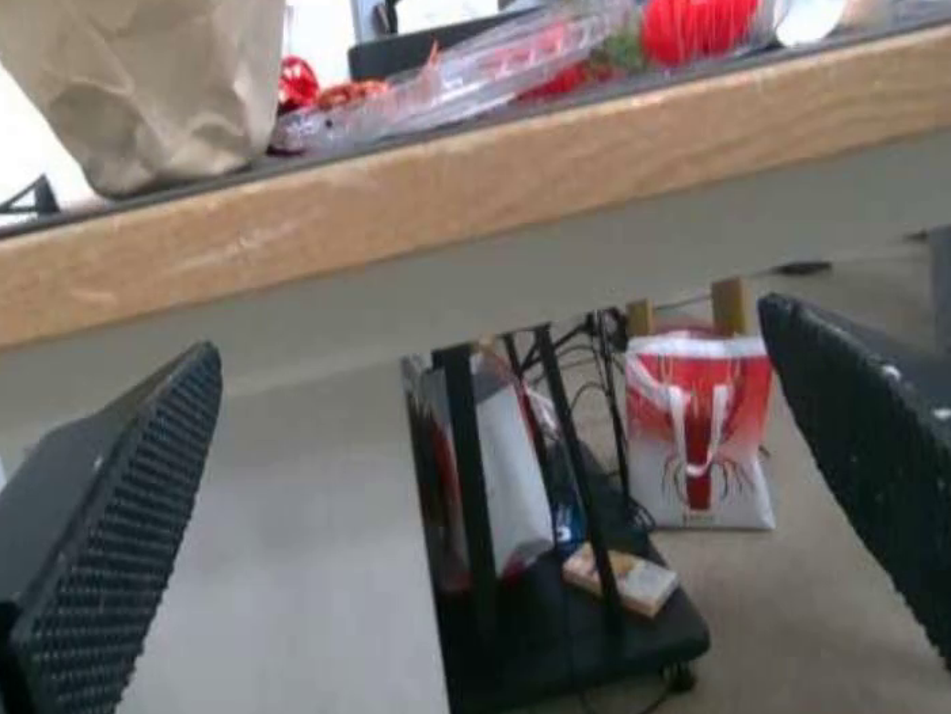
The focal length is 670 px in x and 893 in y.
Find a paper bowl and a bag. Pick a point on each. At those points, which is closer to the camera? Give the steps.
Paper bowl: at (133, 14), depth ≈ 20.8 cm
Bag: at (699, 387), depth ≈ 135.0 cm
Comparison: 20.8 < 135.0
Answer: paper bowl
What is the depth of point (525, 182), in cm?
18.1
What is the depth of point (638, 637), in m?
1.06
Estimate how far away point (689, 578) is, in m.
1.28
